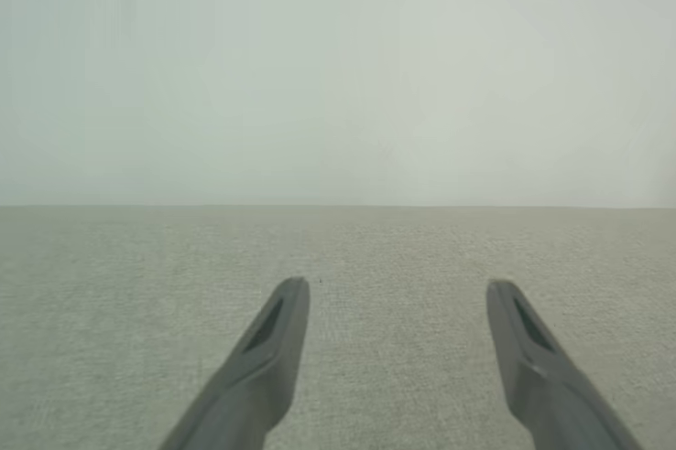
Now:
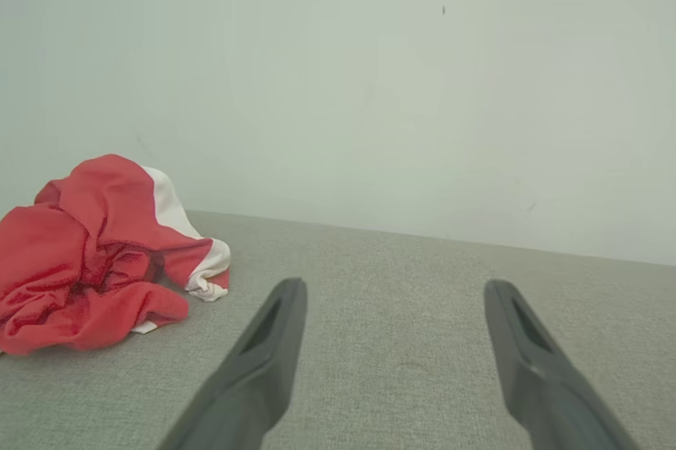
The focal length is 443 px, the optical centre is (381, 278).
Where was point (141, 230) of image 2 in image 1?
out of view
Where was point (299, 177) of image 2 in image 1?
[29, 137]
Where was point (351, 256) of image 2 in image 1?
[58, 265]
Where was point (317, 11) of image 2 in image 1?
out of view
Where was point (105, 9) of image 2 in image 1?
out of view
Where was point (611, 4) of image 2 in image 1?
out of view
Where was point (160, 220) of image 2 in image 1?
out of view
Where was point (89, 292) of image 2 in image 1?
out of view
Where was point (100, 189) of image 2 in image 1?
out of view
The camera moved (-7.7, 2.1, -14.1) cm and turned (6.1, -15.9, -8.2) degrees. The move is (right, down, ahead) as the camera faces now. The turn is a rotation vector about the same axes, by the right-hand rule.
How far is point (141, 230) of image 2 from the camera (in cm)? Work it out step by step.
Match in image 1: out of view, so can't triangulate
Estimated depth ≈ 32.4 cm
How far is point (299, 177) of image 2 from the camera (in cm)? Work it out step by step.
Match in image 1: (29, 137)
Lens distortion: too large to triangulate
Estimated depth ≈ 65.7 cm
